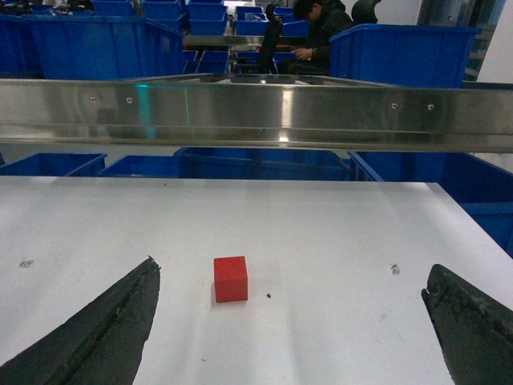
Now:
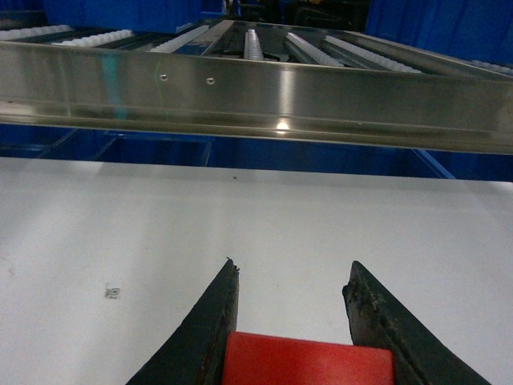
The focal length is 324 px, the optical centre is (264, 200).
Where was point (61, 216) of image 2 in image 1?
[6, 213]
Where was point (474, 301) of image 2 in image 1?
[344, 270]
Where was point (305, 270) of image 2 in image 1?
[198, 248]
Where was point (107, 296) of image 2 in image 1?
[21, 265]
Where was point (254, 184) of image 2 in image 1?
[180, 189]
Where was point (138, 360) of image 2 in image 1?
[27, 308]
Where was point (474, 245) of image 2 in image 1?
[364, 229]
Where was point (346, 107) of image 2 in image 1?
[243, 115]
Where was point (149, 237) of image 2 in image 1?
[74, 226]
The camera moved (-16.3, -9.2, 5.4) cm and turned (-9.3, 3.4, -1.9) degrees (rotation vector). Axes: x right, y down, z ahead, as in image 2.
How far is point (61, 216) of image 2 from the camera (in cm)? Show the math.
Same point in image 1: (6, 213)
Lens distortion: small
With the camera's turn undone = (6, 213) rotated by (9.3, -3.4, 1.9) degrees = (-29, 150)
Parallax in x = -29 - 61 = -90 px
Pixels from centre = -29 - 264 = -293 px
Depth = (focal length * move right - pixels from centre * move ahead) / parallax = (324 * (-16.3) - (-293) * 5.4) / (-90) = (-5281.2 - (-1582.2)) / (-90) = -3699 / (-90) = 41.1 cm
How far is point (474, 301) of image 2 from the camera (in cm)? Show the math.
Same point in image 1: (344, 270)
Lens distortion: small
With the camera's turn undone = (344, 270) rotated by (9.3, -3.4, 1.9) degrees = (321, 218)
Parallax in x = 321 - 474 = -153 px
Pixels from centre = 321 - 264 = 57 px
Depth = (focal length * move right - pixels from centre * move ahead) / parallax = (324 * (-16.3) - 57 * 5.4) / (-153) = (-5281.2 - 307.8) / (-153) = -5589 / (-153) = 36.5 cm
